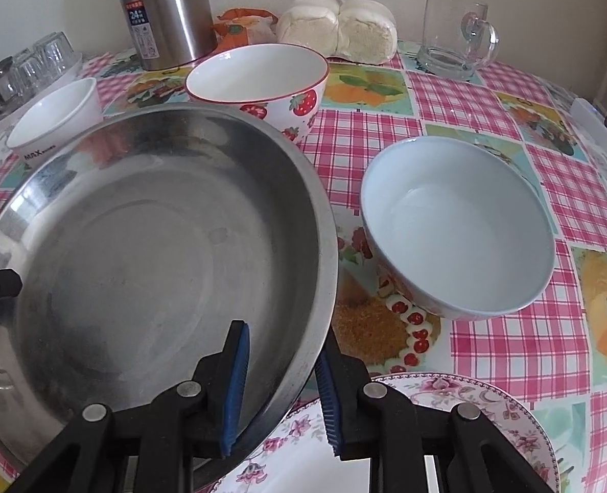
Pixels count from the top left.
Relative to the camera, point <89, 144> sits at a depth of 18 centimeters.
The distance from the camera to point <386, 195> is 17 centimeters.
Point <254, 317> sits 15 centimeters from the camera.
The picture puts point <405, 211> at a depth of 18 centimeters.
Taking depth into account, point <386, 195> and point <405, 211> are 2 centimeters apart.
Looking through the camera, point <445, 316> is about 13 centimeters away.
